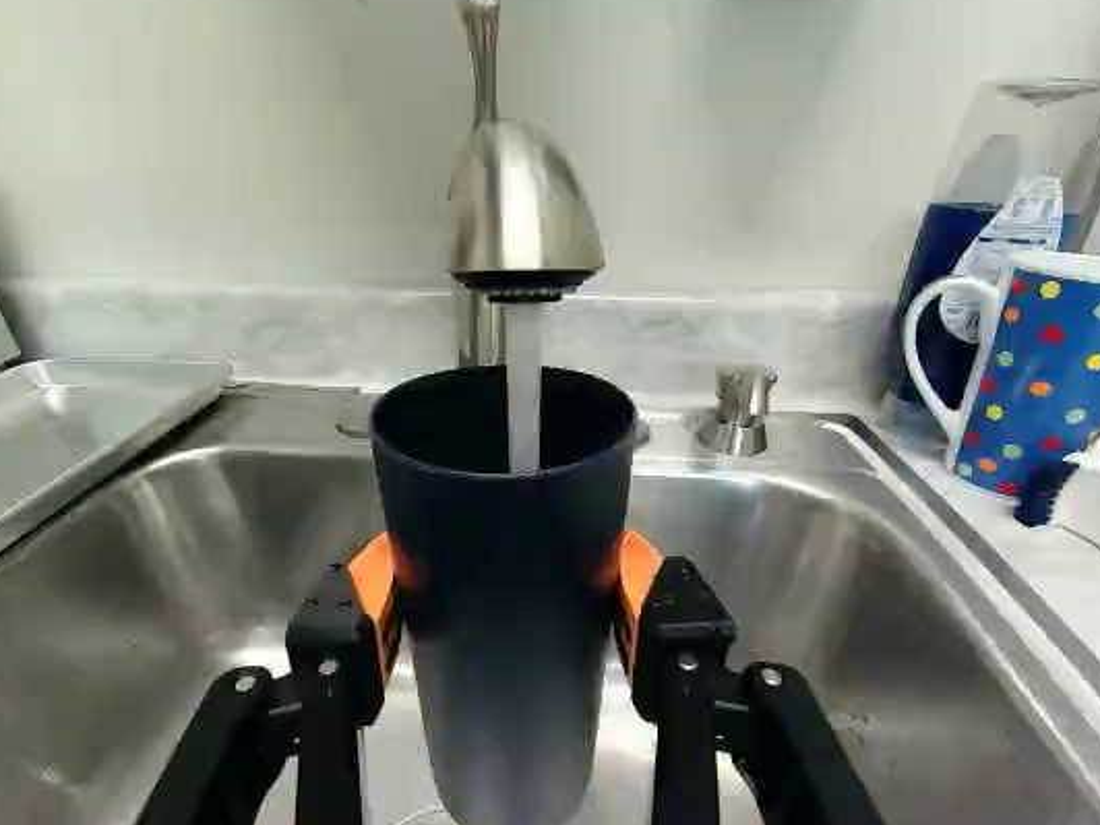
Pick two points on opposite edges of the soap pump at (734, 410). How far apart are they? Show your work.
True size ≈ 6.7 cm
Edge pixels: (728, 453), (741, 365)
Size in the image = √((741 − 728)² + (453 − 365)²) = 89 px
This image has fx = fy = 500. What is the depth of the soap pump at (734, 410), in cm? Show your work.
Distance = focal length × true size / size in the image = 500 × 6.7 / 89 = 37.6 cm
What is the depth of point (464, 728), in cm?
15.4
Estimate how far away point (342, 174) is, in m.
0.428
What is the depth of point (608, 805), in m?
0.361
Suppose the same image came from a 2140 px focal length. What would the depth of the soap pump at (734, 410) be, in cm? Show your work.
Distance = focal length × true size / size in the image = 2140 × 6.7 / 89 = 161.1 cm
